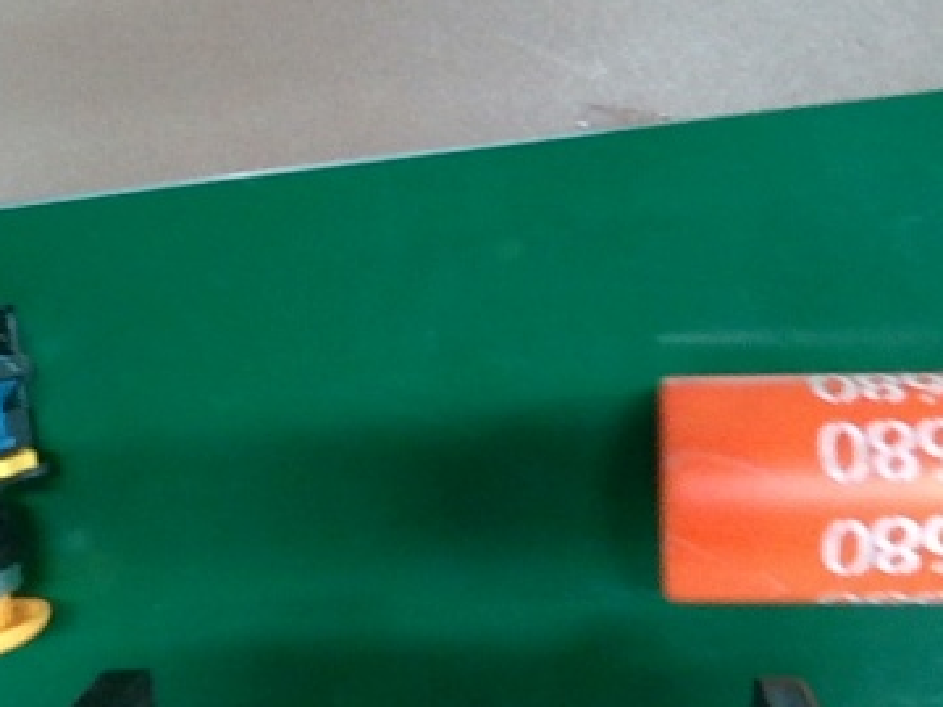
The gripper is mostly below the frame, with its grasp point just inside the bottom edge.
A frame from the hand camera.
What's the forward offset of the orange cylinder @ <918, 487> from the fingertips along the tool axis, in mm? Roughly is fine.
about 28 millimetres

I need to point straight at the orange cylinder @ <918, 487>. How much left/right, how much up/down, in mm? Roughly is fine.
83 millimetres to the right, 28 millimetres up

